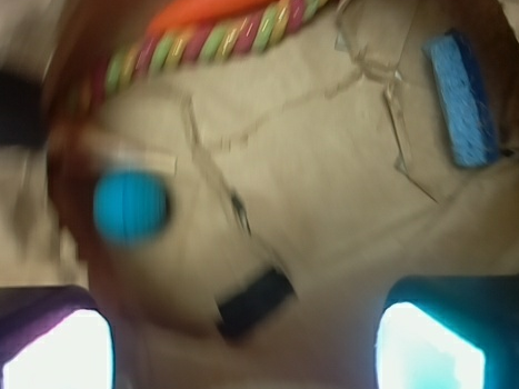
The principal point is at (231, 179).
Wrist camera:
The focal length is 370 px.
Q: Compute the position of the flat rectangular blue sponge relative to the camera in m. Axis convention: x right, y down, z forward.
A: (0.112, -0.040, 0.174)
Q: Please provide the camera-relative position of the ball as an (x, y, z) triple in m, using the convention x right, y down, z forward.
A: (-0.052, 0.014, 0.190)
